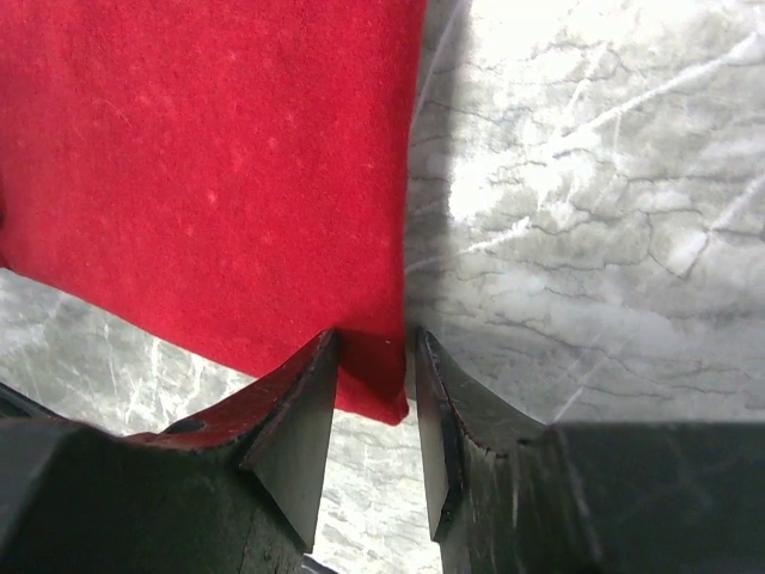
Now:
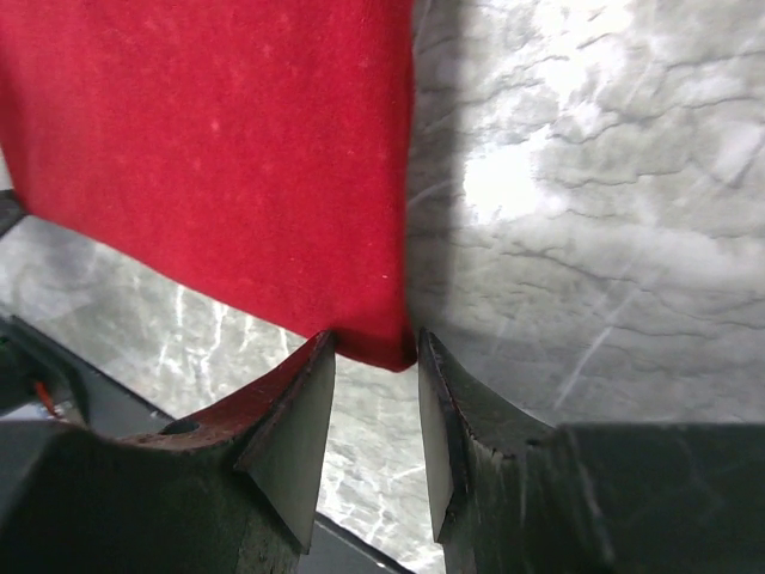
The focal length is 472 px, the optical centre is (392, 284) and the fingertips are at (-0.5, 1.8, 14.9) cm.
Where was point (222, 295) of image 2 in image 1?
[214, 354]
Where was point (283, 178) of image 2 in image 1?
[284, 251]
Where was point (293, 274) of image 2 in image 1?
[293, 334]
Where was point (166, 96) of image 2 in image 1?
[159, 166]
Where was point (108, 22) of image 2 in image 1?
[97, 92]
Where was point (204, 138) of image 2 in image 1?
[200, 207]
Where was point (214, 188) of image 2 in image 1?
[208, 254]
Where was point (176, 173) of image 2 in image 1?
[166, 238]
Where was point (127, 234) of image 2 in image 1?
[106, 290]
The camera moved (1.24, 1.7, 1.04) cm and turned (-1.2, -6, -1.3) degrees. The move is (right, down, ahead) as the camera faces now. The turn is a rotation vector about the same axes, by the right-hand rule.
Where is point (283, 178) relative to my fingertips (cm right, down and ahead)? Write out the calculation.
Match in image 1: (284, 251)
Lens distortion: small
Corrected for the turn = (284, 251) rotated by (1.2, 6, 1.3) degrees = (336, 240)
Disparity in y = 240 − 178 = 62 px
Pixels from centre = 240 − 284 = -44 px
Depth = (focal length × move down − pixels from centre × move ahead) / disparity = (472 × 1.7 − (-44) × 1.04) / 62 = (802.4 − (-45.76)) / 62 = 848.16 / 62 = 13.7 cm
Right of the camera = (x − centre x) × depth / focal length = (283 − 392) × 13.7 / 472 = -3.2 cm
Down from the camera = (y − centre y) × depth / focal length = (178 − 284) × 13.7 / 472 = -3.1 cm
From the fingertips = (right, down, depth) − fingertips = (-3.2, -3.1, 13.7) − (-0.5, 1.8, 14.9) = (-2.7, -4.9, -1.2) cm
Would closing now pinch that exact spot? no
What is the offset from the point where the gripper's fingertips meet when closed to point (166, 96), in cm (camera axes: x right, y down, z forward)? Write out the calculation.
Match in image 1: (159, 166)
Lens distortion: small
Corrected for the turn = (159, 166) rotated by (1.2, 6, 1.3) degrees = (219, 156)
Disparity in y = 156 − 96 = 60 px
Pixels from centre = 156 − 284 = -128 px
Depth = (focal length × move down − pixels from centre × move ahead) / disparity = (472 × 1.7 − (-128) × 1.04) / 60 = (802.4 − (-133.12)) / 60 = 935.52 / 60 = 15.6 cm
Right of the camera ≈ -7.6 cm
Down from the camera ≈ -6.3 cm
From the fingertips = (right, down, depth) − fingertips = (-7.6, -6.3, 15.6) − (-0.5, 1.8, 14.9) = (-7.1, -8.1, 0.7) cm
Would closing now pinch that exact spot? no
